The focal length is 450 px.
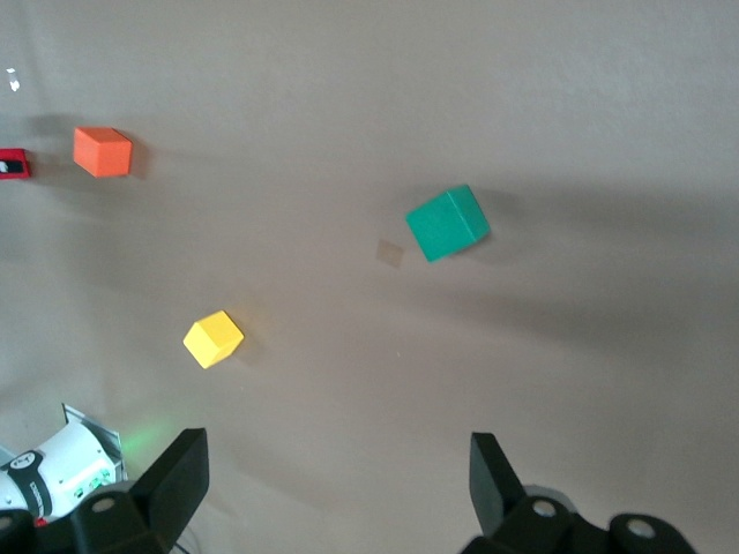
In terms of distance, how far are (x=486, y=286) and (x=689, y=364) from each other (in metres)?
0.177

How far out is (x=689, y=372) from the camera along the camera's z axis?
36.7 cm

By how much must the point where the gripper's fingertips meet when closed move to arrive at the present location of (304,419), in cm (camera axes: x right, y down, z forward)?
(-8.2, 13.2, 44.3)

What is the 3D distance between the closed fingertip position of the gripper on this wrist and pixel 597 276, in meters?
0.303

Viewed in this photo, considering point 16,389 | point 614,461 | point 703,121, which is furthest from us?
point 16,389

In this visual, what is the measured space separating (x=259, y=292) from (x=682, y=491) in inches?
19.42

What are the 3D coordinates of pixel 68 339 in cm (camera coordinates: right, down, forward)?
(-59.4, 11.9, 86.5)

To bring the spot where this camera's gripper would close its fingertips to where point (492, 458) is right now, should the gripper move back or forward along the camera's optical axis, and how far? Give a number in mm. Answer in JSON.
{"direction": "back", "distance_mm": 36}

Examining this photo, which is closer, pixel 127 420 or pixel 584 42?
pixel 584 42

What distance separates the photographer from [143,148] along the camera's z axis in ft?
1.989

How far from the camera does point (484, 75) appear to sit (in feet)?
1.238

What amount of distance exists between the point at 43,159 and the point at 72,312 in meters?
0.278

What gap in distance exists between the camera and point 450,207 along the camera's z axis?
1.221ft

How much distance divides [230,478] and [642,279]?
2.203 feet

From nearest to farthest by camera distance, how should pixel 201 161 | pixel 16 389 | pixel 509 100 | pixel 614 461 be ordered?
pixel 509 100
pixel 614 461
pixel 201 161
pixel 16 389

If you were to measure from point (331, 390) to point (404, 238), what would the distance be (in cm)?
23.0

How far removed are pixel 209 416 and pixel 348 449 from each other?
26.2 cm

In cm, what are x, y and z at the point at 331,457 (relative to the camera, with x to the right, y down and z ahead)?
(-5.5, 24.1, 60.1)

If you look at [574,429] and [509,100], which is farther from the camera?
[574,429]

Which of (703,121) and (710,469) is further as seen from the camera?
(710,469)

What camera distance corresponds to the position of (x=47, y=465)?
2.752 feet

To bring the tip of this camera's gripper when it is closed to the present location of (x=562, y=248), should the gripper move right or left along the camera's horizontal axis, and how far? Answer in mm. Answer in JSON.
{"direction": "right", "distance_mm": 176}

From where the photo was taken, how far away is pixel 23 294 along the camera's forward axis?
0.904m

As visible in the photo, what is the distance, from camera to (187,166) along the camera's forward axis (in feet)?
1.891

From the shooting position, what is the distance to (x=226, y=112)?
0.521 metres

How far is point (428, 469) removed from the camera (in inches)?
20.74

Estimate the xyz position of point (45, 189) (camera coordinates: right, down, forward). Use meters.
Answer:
(-0.558, -0.152, 0.755)
